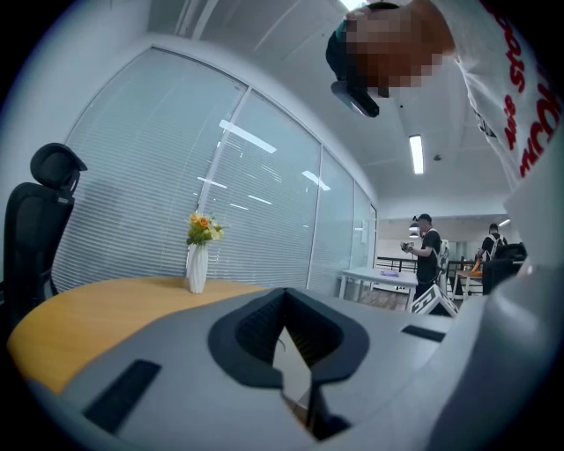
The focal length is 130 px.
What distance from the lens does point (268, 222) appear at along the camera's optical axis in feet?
3.294

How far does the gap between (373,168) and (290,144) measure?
299.3 centimetres

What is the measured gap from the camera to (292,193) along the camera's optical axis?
1166 millimetres

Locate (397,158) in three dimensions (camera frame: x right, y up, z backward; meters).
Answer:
(2.712, 1.585, -2.398)

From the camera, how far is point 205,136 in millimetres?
700

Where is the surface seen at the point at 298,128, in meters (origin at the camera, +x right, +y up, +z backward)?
(0.164, 1.050, -1.242)

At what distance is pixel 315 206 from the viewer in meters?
1.384

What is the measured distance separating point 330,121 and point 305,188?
144.3 cm

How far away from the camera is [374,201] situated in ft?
10.064

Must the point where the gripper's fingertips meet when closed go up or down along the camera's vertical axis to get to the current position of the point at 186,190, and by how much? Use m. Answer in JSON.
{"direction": "up", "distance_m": 0.254}

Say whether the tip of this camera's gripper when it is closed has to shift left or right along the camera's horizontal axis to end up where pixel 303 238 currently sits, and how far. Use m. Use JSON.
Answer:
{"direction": "right", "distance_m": 0.187}

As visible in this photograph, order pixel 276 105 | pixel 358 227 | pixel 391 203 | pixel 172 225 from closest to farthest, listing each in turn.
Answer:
pixel 172 225
pixel 276 105
pixel 358 227
pixel 391 203

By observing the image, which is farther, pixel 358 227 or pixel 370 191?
pixel 370 191

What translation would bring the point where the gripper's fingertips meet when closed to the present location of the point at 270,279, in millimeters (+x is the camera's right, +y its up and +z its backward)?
(-111, -378, -894)

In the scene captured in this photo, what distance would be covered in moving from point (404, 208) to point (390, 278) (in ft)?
9.431

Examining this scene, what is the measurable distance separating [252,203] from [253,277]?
534mm

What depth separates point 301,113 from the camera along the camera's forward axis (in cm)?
130.3

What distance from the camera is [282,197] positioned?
109.3 centimetres

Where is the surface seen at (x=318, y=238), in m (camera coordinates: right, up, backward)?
(0.383, -0.141, -1.404)

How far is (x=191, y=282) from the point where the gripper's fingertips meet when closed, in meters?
0.544

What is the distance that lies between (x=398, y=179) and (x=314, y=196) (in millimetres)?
3440

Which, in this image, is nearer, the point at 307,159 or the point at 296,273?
the point at 296,273

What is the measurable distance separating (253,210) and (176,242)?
1.727 ft

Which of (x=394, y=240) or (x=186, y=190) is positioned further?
(x=394, y=240)

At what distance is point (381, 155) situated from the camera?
251.6 centimetres

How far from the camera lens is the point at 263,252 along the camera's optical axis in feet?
3.183

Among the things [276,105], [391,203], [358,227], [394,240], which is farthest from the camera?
[394,240]
